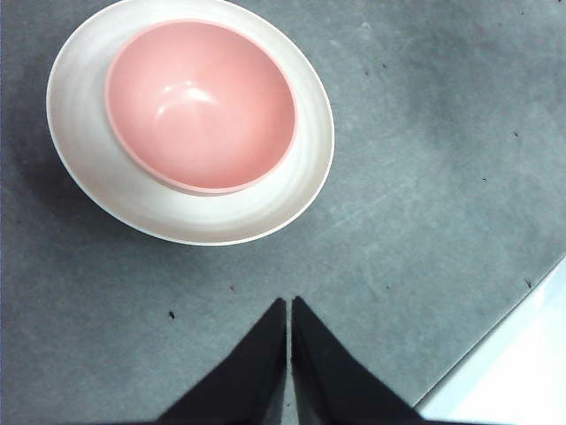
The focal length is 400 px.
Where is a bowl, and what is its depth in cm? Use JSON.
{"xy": [201, 104], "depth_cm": 30.6}
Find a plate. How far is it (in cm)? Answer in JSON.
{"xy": [266, 208], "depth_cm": 26.8}
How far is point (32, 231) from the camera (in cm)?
25.3
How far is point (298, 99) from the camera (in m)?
0.304
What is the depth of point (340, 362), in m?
0.084
